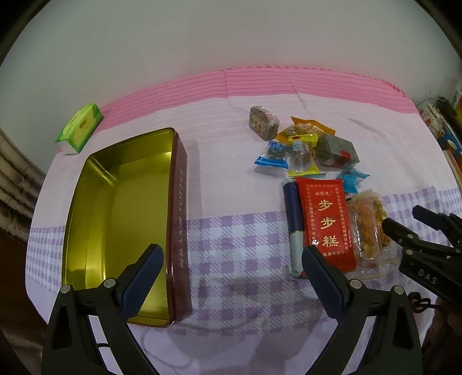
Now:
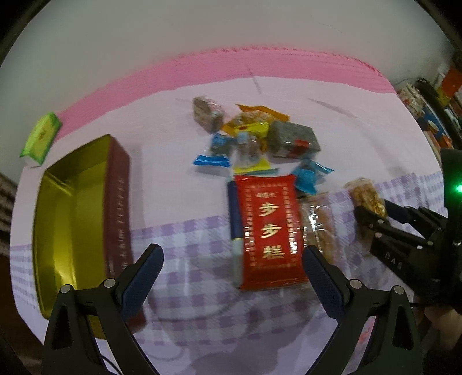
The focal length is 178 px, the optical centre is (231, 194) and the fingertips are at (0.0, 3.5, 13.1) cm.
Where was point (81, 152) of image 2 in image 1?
[132, 142]
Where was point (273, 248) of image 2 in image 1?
[330, 238]
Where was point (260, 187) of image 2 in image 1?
[317, 187]
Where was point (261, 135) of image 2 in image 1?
[312, 145]
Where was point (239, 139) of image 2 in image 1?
[295, 146]
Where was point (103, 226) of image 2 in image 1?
[168, 209]
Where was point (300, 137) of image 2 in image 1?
[344, 149]
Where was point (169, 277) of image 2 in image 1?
[225, 266]
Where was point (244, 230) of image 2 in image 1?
[304, 222]
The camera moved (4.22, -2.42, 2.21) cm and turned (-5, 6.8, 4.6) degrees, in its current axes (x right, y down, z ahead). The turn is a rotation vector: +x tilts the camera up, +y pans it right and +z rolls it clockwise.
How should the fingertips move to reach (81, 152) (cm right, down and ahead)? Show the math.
Match in image 1: (132, 142)
Lens distortion: too large to triangulate
Depth by eye ≈ 18.0 cm
Right of the camera ≈ -21.4 cm
Down from the camera ≈ -6.0 cm
Offset = (right, down, depth) − fingertips = (-21.4, -6.0, 18.0) − (0.0, 3.5, 13.1) = (-21.4, -9.5, 4.9) cm
Is that point where the fingertips would close? no
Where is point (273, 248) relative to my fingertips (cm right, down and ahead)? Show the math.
Match in image 1: (330, 238)
Lens distortion: large, but it has little effect on this depth
Without the rotation = (330, 238) rotated by (5, -6.8, -4.6) degrees = (305, 213)
Disparity in y = 213 − 248 = -35 px
Pixels from centre = 213 − 194 = 19 px
Depth = (focal length × move down − pixels from centre × move ahead) / disparity = (178 × (-2.42) − 19 × 2.21) / (-35) = (-430.76 − 41.99) / (-35) = -472.75 / (-35) = 13.5 cm
Right of the camera ≈ 3.3 cm
Down from the camera ≈ 4.4 cm
Offset = (right, down, depth) − fingertips = (3.3, 4.4, 13.5) − (0.0, 3.5, 13.1) = (3.3, 0.9, 0.4) cm
Is that point where the fingertips would close? maybe
